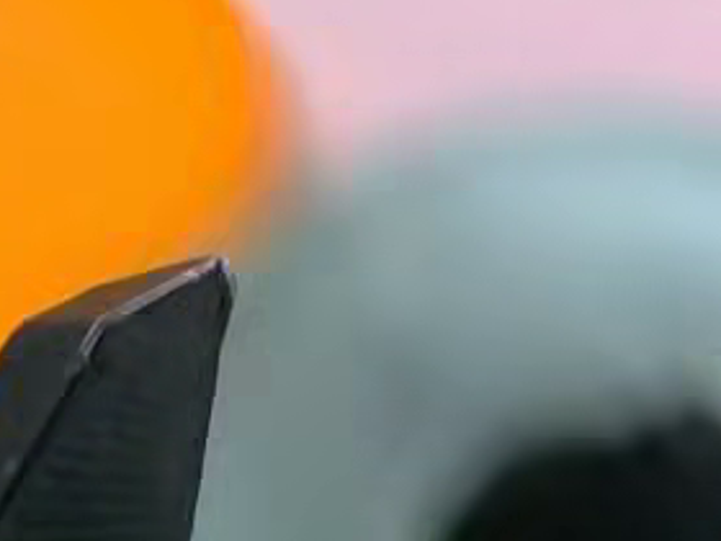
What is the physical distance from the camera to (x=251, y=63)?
0.23 metres

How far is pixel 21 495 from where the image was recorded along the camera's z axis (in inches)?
2.57

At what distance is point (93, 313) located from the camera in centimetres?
8.0

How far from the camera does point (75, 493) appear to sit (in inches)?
2.80

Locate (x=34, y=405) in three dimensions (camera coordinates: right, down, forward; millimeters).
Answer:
(-21, 9, 70)

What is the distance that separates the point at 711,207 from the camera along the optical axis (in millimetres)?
212

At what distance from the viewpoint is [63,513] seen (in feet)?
0.23

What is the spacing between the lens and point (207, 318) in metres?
0.10

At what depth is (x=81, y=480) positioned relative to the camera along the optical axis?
0.235 ft

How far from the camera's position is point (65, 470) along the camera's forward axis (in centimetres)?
7.0
